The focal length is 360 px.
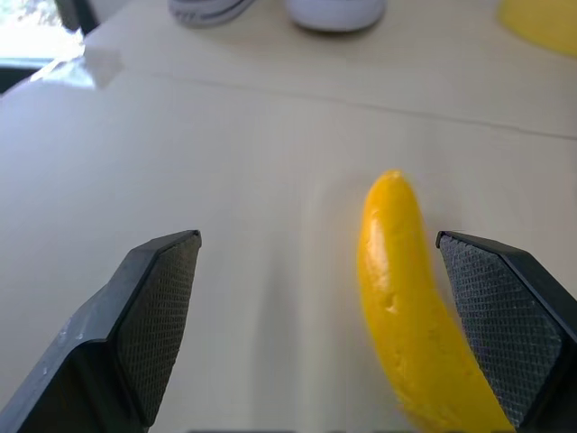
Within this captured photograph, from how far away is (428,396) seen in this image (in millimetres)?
124

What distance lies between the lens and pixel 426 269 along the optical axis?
14.7 cm

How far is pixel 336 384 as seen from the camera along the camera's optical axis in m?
0.15

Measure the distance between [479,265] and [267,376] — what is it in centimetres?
10.4

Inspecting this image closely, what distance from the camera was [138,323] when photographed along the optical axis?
2.52 inches

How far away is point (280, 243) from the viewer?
192 millimetres

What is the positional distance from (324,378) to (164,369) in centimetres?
9.4

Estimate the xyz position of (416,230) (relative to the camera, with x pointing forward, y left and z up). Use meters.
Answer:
(0.157, -0.057, -0.006)

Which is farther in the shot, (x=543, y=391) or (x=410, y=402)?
(x=410, y=402)

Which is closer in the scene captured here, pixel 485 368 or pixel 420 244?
pixel 485 368

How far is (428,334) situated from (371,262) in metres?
0.04

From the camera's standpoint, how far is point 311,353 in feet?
0.51

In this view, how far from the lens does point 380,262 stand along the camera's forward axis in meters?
0.15

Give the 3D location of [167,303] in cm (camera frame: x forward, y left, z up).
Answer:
(7.6, 2.6, -1.8)

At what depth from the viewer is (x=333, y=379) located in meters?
0.15

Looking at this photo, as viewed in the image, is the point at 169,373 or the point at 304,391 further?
the point at 304,391

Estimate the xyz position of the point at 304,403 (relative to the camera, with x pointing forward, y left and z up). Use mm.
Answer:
(145, -6, -76)

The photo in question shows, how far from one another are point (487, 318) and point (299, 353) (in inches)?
3.80

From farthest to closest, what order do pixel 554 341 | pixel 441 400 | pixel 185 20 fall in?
pixel 185 20 → pixel 441 400 → pixel 554 341

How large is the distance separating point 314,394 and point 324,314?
0.04 m

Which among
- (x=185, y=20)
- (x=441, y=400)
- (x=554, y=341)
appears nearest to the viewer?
(x=554, y=341)

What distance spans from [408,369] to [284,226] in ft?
0.32

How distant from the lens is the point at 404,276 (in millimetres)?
143
